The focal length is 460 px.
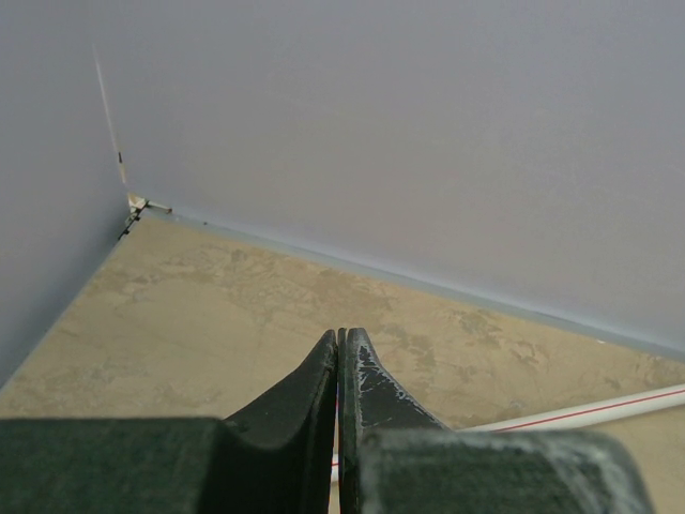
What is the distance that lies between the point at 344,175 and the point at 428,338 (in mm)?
240

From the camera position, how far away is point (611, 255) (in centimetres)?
56.5

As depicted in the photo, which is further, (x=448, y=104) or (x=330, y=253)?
(x=330, y=253)

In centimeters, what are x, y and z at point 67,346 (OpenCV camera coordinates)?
(-30.2, 9.9, 52.3)

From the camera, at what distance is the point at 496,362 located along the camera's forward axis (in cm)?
59.5

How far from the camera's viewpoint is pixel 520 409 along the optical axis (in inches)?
21.77

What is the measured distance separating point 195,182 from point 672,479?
2.339ft

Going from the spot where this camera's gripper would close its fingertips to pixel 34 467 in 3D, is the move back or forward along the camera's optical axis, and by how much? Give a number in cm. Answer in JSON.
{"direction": "back", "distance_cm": 11.7}

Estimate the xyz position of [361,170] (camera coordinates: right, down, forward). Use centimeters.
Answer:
(2.4, -10.5, 56.3)

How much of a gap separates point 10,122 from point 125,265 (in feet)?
0.694

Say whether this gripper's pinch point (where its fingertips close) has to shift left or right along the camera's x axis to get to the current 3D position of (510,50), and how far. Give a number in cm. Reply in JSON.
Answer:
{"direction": "right", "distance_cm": 15.6}

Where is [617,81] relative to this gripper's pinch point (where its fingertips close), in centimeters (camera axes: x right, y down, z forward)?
(25.8, -19.2, 27.0)

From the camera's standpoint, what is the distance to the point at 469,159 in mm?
516

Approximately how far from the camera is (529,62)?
1.399 ft

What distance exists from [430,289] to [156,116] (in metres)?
0.426

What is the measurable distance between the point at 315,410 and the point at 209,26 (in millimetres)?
492

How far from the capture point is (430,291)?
65.9 centimetres

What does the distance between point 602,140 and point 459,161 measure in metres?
0.149

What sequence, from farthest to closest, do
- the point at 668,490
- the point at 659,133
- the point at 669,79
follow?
the point at 668,490
the point at 659,133
the point at 669,79

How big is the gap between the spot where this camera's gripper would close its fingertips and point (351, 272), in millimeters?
510

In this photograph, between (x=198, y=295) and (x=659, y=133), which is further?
(x=198, y=295)

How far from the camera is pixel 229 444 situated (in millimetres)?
34

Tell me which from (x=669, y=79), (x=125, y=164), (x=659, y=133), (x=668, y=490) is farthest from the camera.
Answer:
(x=125, y=164)

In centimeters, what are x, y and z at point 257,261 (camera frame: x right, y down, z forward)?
(-11.7, 0.7, 64.5)

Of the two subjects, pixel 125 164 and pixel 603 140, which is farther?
pixel 125 164

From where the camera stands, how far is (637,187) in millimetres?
490

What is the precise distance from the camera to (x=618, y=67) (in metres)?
0.410
